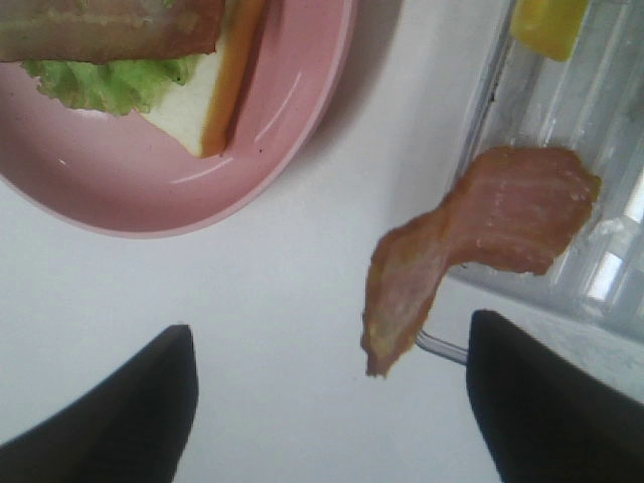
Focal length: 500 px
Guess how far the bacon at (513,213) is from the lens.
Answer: The bacon at (513,213) sits about 187 mm away.
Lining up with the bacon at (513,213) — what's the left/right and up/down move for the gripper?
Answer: Correction is 72 mm to the right and 9 mm up.
